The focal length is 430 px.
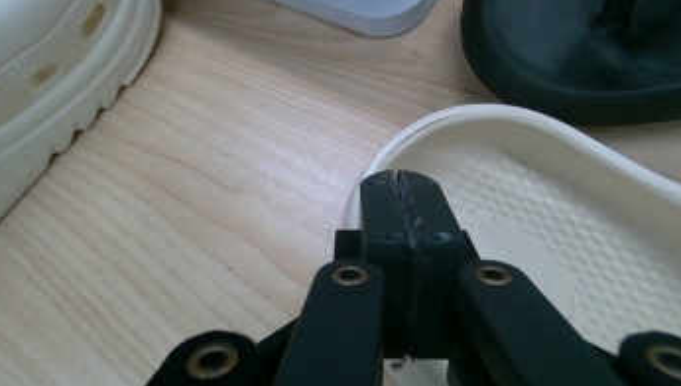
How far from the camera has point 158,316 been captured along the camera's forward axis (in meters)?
0.173

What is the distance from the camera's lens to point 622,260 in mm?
128

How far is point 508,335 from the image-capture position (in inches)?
2.26

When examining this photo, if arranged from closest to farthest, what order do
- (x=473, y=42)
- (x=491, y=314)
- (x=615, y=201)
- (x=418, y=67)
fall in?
(x=491, y=314) < (x=615, y=201) < (x=473, y=42) < (x=418, y=67)

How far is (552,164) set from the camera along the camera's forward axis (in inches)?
5.44

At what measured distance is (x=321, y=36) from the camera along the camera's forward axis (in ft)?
0.698

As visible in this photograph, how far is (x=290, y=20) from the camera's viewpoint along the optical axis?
22.1 cm

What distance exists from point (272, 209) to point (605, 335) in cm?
12.6

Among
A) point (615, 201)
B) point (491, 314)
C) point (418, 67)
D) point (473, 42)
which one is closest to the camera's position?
point (491, 314)

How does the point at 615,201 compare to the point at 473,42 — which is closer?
the point at 615,201

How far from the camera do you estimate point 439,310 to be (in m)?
0.079

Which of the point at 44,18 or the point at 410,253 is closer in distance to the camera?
the point at 410,253

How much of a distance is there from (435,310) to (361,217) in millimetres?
24

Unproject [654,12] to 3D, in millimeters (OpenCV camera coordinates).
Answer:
(122, -70, 158)

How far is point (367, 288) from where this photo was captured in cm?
6.9

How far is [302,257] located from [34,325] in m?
0.117

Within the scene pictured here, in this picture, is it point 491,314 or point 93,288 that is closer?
point 491,314

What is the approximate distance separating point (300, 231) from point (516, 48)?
11.1cm

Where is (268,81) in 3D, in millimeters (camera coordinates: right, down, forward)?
(-35, -54, 208)

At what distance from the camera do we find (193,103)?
8.40 inches

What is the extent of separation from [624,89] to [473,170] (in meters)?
0.059

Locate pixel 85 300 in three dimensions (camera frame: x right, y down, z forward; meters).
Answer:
(-0.106, 0.045, 0.184)

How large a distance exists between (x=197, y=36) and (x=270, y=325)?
159mm
